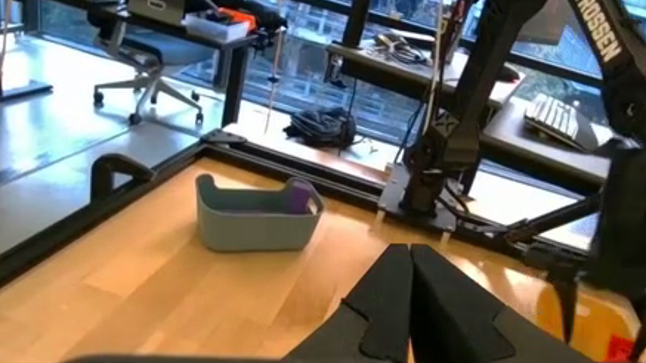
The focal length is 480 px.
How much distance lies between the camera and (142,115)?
309.3 cm

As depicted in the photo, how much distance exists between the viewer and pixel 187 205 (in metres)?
0.664

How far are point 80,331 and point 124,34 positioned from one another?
2.766 m

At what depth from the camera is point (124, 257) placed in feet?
1.790

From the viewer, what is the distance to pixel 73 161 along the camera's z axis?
2403mm

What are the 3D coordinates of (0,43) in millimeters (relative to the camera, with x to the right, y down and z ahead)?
(-1650, -712, 2599)

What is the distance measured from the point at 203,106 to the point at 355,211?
281.8 cm

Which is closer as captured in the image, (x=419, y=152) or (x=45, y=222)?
(x=419, y=152)

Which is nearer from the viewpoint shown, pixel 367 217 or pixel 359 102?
pixel 367 217

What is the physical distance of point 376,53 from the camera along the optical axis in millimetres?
1215

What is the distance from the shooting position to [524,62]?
10.342ft

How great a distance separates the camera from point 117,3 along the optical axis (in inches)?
82.49

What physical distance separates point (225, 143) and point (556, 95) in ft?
9.753

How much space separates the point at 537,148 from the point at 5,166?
7.336 ft

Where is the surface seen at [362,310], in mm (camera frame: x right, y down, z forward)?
(6, 19, 71)

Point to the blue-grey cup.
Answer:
[256,213]

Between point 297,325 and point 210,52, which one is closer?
point 297,325

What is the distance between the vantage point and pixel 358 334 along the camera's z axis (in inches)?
2.52
